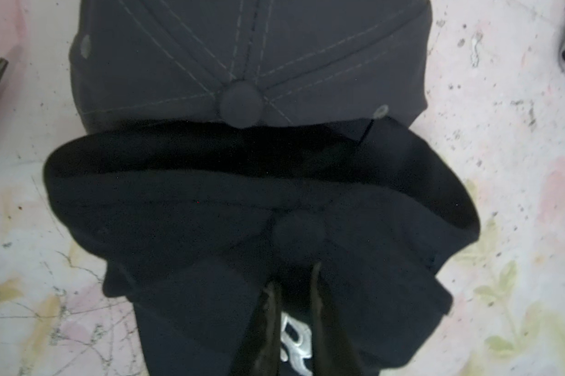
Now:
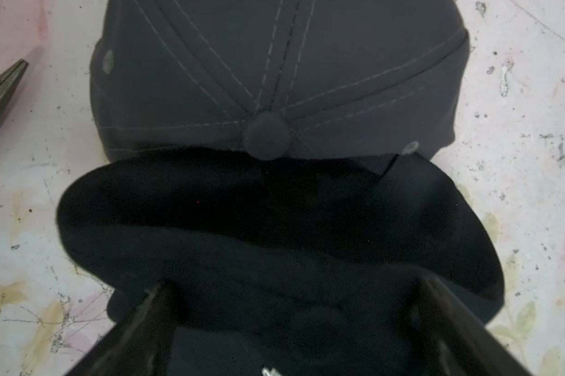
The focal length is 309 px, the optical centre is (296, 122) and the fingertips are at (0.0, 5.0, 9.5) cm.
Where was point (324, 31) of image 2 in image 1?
[289, 2]
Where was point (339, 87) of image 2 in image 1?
[307, 54]
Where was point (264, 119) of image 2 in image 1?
[238, 88]
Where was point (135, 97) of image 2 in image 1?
[111, 76]
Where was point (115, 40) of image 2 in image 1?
[91, 24]
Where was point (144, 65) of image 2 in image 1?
[118, 44]
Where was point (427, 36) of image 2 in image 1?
[388, 3]
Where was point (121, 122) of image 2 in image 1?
[103, 104]
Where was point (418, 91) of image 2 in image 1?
[382, 55]
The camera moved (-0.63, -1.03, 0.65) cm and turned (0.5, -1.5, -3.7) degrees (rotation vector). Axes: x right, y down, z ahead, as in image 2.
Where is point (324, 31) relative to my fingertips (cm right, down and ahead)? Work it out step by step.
In image 1: (289, 2)
Lens distortion: small, but non-square pixels can throw off triangulation
Depth by eye ≈ 9.4 cm
Right of the camera ≈ 0.9 cm
Down from the camera ≈ -2.6 cm
From the fingertips = (right, down, depth) - fingertips = (0.9, -2.6, 9.4) - (0.0, 5.0, 9.5) = (0.9, -7.6, -0.1) cm
Would the fingertips close on that exact spot? no
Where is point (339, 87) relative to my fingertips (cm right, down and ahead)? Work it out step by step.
In image 1: (307, 54)
Lens distortion: small
Corrected for the turn = (307, 54) rotated by (-0.5, 1.5, 3.7) degrees = (319, 58)
Shift in y = 58 - 87 = -29 px
Pixels from centre = 58 - 122 = -64 px
Depth = (focal length · move down - pixels from centre · move ahead) / shift = (309 · (-1.03) - (-64) · 0.65) / (-29) = (-318.27 - (-41.6)) / (-29) = -276.67 / (-29) = 9.5 cm
Right of the camera = (x - centre x) · depth / focal length = (339 - 296) · 9.5 / 309 = 1.3 cm
Down from the camera = (y - centre y) · depth / focal length = (87 - 122) · 9.5 / 309 = -1.1 cm
From the fingertips = (right, down, depth) - fingertips = (1.3, -1.1, 9.5) - (0.0, 5.0, 9.5) = (1.3, -6.1, 0.0) cm
Would the fingertips close on that exact spot? no
